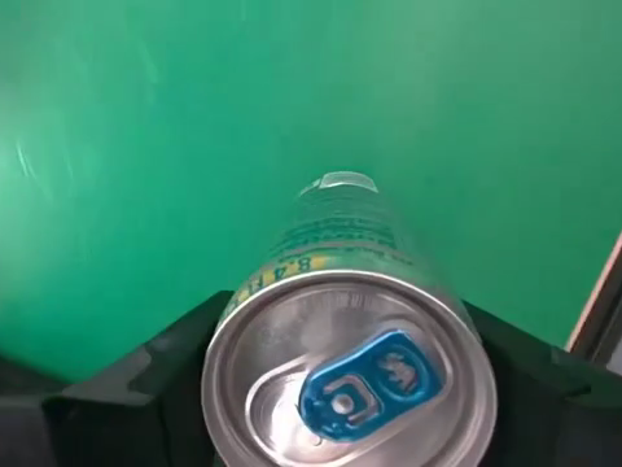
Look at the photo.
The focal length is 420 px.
Roughly how much farther back than the point at (158, 367) is the point at (426, 38)? Use centimetres.
=> 14.6 cm
Roughly how much farther back than the point at (266, 330) is the point at (531, 317)? Use centimetres.
=> 16.3 cm
Roughly how much farther back than the point at (544, 404) is the point at (507, 118)? Use centimetres.
=> 15.1 cm
What distance is the point at (379, 104) from the camera at? Use centimetres.
=> 21.8 cm
